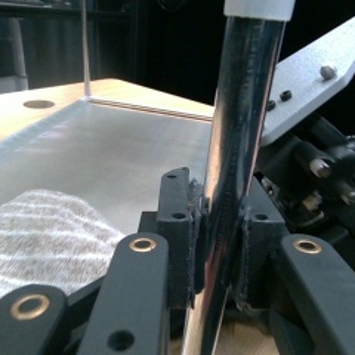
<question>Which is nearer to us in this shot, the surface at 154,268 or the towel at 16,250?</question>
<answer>surface at 154,268</answer>
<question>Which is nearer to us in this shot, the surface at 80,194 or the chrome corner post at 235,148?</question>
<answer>chrome corner post at 235,148</answer>
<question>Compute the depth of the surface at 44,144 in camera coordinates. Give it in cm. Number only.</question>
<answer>39.6</answer>
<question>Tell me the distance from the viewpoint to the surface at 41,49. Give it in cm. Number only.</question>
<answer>201.2</answer>
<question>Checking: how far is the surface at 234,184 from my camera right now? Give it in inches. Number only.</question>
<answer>3.1</answer>
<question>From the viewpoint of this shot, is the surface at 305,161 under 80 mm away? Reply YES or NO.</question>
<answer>NO</answer>
